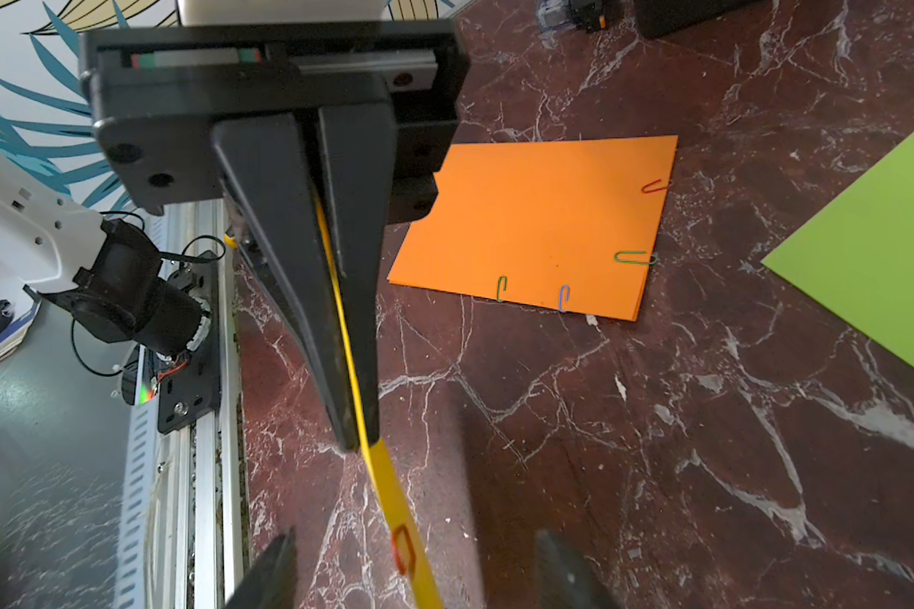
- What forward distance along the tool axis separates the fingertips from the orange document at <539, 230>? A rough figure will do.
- 307 mm.
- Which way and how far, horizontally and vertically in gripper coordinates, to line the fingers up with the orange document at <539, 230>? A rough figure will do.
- Right 98 mm, down 57 mm.
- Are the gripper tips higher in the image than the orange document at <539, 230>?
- No.
